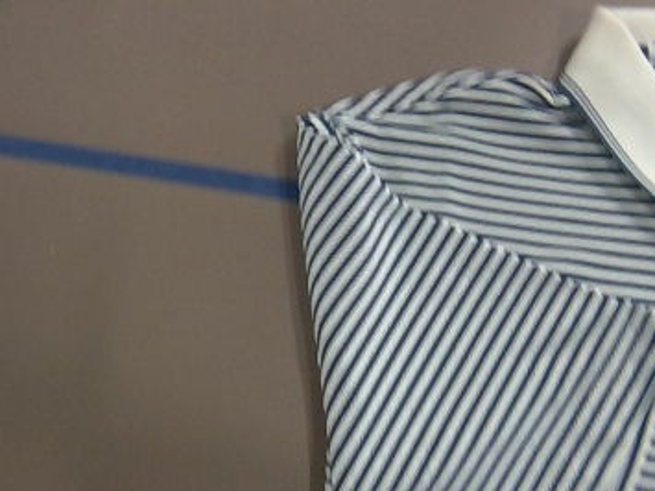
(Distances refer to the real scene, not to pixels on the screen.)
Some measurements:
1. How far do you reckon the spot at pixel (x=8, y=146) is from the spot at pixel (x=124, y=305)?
3.5 in
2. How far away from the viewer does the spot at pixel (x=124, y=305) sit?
13.7 in
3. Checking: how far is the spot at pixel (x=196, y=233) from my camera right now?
14.3 in
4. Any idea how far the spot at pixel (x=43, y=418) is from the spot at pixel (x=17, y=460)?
0.8 in
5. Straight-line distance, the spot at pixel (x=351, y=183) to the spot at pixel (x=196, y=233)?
2.7 in
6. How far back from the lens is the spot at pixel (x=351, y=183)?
14.6 in
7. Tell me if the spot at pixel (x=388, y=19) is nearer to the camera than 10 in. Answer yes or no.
no
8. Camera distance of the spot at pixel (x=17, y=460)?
12.6 in
